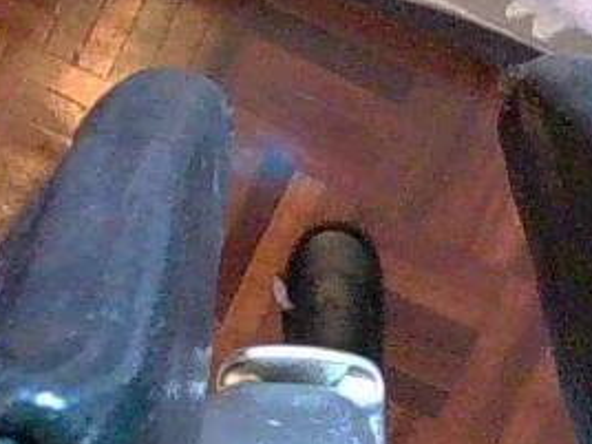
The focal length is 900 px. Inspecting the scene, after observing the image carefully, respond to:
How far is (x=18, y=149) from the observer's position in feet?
2.256

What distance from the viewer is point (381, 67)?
2.183 ft

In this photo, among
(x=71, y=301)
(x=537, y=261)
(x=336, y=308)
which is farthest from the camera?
(x=336, y=308)

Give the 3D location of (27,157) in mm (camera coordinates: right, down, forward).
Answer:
(-204, -50, 688)

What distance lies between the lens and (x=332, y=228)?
2.239 feet

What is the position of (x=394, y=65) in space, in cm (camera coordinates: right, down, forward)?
(7.4, -11.9, 66.5)

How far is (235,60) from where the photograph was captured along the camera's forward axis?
26.40 inches

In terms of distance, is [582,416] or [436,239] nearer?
[582,416]

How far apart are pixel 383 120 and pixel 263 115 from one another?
0.091 meters

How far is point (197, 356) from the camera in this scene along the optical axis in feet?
0.254

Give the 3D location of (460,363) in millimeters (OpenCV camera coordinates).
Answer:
(128, 110, 693)

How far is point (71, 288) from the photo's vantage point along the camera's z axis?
0.062 meters

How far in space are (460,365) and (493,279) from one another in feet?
0.238

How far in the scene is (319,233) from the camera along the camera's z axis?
67.6cm

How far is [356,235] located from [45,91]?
0.261 metres

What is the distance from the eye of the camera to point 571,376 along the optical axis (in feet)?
0.271

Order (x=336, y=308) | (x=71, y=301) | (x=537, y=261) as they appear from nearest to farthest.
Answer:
(x=71, y=301) < (x=537, y=261) < (x=336, y=308)

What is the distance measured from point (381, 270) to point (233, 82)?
0.601ft

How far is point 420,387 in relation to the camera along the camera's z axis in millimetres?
697

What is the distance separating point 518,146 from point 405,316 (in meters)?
0.601

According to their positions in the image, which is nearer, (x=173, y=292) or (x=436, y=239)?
(x=173, y=292)

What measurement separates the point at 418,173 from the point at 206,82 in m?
0.592

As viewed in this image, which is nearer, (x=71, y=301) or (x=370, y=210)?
(x=71, y=301)
